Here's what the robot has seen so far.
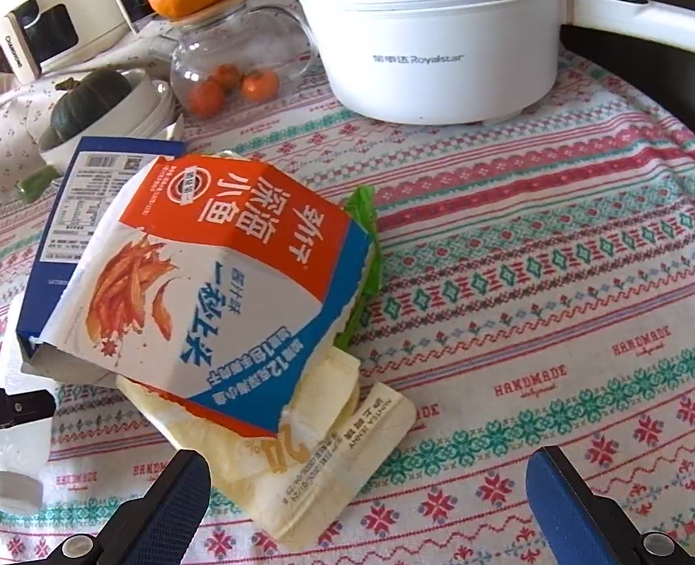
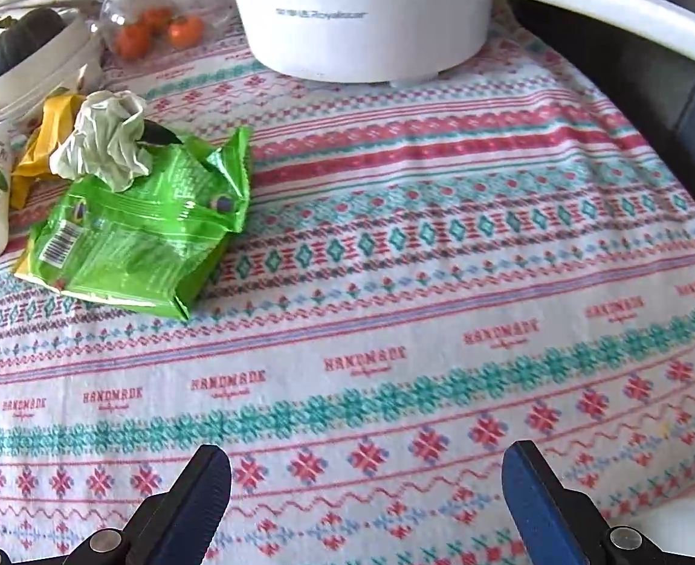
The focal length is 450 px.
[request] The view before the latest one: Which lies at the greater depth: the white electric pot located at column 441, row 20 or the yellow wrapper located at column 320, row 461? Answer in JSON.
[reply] {"answer": "white electric pot"}
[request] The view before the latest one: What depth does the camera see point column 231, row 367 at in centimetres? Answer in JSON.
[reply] {"answer_cm": 19.2}
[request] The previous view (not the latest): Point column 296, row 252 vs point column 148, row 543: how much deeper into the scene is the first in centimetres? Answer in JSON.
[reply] {"answer_cm": 16.4}
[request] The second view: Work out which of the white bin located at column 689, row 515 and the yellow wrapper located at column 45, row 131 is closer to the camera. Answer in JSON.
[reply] {"answer": "white bin"}
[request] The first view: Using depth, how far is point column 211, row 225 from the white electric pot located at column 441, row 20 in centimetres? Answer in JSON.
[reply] {"answer_cm": 20.8}
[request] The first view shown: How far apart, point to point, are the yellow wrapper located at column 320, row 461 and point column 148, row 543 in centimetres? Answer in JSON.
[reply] {"answer_cm": 14.7}
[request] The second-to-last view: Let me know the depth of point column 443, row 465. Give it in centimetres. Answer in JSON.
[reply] {"answer_cm": 20.5}
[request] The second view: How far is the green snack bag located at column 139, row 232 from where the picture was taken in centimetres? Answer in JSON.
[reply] {"answer_cm": 27.8}
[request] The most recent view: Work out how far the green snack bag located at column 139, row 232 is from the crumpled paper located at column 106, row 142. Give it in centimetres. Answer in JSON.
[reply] {"answer_cm": 7.2}
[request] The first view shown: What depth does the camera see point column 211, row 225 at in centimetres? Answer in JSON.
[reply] {"answer_cm": 20.8}
